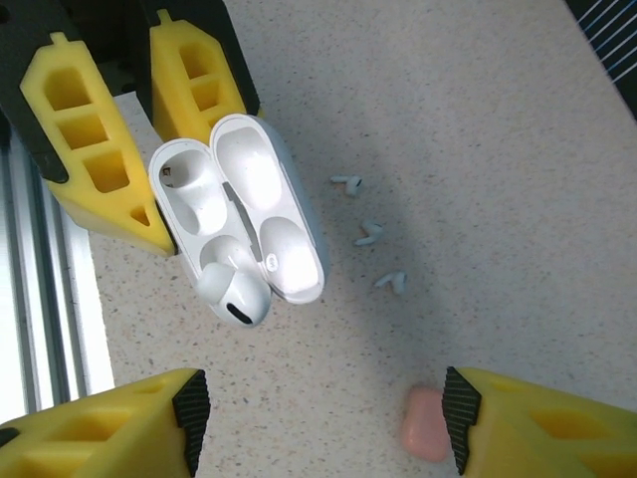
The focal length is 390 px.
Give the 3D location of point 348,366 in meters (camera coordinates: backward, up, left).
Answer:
(-0.357, -0.114, -0.026)

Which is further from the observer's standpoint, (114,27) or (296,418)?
(296,418)

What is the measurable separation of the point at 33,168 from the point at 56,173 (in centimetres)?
33.1

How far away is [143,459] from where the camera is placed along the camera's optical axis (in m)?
0.062

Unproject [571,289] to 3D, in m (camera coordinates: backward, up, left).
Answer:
(-0.434, -0.052, -0.283)

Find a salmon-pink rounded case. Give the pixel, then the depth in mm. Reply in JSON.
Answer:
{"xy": [426, 426], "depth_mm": 334}

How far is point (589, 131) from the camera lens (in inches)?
20.44

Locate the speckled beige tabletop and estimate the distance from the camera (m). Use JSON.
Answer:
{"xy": [478, 149], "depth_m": 0.469}

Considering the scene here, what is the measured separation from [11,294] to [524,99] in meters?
0.608

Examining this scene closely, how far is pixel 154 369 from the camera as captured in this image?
1.061 ft

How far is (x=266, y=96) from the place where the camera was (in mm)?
431

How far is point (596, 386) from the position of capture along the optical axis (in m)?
0.402

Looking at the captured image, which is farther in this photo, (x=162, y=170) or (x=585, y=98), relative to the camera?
(x=585, y=98)

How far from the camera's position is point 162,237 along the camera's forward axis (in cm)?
12.0

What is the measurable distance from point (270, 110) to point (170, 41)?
0.320m

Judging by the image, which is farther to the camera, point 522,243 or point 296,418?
point 522,243

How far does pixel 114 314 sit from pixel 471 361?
33.3cm

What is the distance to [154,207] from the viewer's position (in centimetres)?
11.8

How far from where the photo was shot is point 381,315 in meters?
0.379
